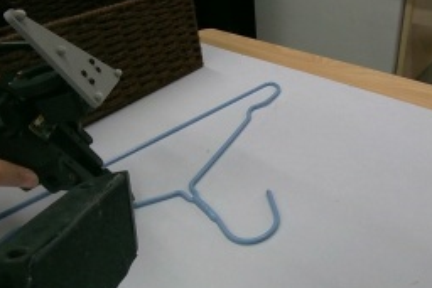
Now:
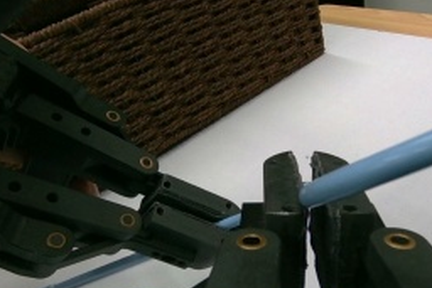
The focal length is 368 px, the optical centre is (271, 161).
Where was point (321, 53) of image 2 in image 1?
[201, 66]
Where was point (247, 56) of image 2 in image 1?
[147, 64]
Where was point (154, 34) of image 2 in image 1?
[83, 45]
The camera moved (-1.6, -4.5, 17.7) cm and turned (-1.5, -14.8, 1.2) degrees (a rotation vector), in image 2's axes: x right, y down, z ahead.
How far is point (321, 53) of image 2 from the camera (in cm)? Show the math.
Match in image 1: (201, 66)
Lens distortion: small
Without the rotation = (201, 66) rotated by (1.5, 14.8, -1.2) degrees = (295, 58)
Disparity in x = 295 - 321 = -26 px
Pixels from centre = 295 - 271 = 24 px
Depth = (focal length · move right - pixels from centre · move ahead) / disparity = (368 · (-1.6) - 24 · 17.7) / (-26) = (-588.8 - 424.8) / (-26) = -1013.6 / (-26) = 39.0 cm
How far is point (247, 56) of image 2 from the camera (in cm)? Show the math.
Match in image 1: (147, 64)
Lens distortion: small
Without the rotation = (147, 64) rotated by (1.5, 14.8, -1.2) degrees = (244, 60)
Disparity in y = 60 - 56 = 4 px, too small to triangulate
Depth ≈ 32.8 cm
